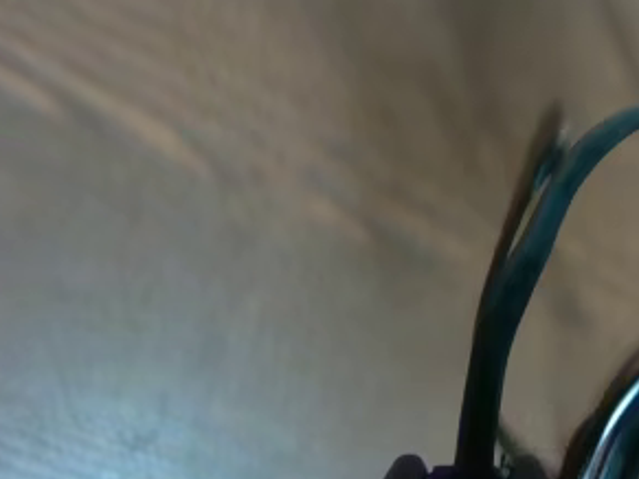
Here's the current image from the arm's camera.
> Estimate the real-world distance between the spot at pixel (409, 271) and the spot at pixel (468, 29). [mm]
116 mm
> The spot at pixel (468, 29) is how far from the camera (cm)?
32.4 cm
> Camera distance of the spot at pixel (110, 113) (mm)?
310 mm
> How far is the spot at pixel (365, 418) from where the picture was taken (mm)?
304 mm
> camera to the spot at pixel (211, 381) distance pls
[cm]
30.2 cm
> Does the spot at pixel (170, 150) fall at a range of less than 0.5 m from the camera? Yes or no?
yes
